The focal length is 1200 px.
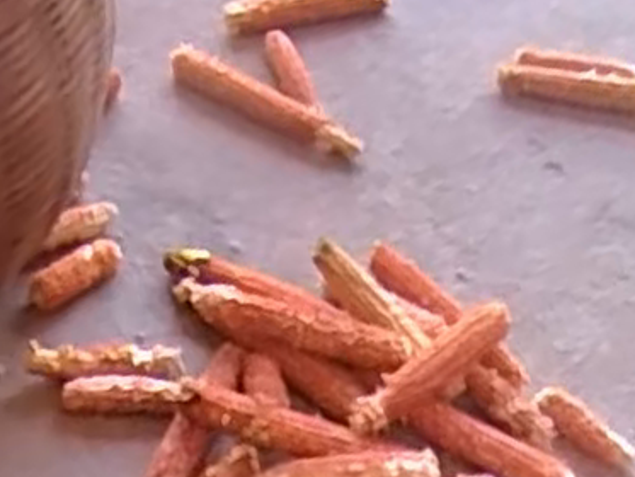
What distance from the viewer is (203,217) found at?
102.2 cm

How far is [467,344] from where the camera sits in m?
0.912

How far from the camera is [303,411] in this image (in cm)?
88.1

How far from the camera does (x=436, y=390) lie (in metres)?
0.894

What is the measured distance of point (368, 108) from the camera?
46.03 inches

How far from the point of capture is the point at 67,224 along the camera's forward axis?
3.173 feet

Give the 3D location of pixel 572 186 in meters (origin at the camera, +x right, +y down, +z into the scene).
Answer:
(0.228, -0.048, 1.125)

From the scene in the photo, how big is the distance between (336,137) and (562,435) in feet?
1.112

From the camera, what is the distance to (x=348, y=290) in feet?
3.052

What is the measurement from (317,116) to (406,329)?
0.859 feet

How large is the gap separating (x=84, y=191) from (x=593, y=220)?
0.448 metres

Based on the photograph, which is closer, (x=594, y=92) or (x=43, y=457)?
(x=43, y=457)

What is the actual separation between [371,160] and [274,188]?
0.104 meters

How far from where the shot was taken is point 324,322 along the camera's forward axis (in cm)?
91.2

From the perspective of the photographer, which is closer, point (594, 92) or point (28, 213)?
point (28, 213)

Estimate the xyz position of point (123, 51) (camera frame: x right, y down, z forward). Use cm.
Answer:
(-19.2, -18.4, 117.0)

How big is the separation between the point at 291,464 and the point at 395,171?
0.356m

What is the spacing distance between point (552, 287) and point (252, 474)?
0.333 metres

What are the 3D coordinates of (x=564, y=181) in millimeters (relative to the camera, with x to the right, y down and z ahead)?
(222, -53, 1131)

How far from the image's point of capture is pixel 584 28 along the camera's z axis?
1.310 meters
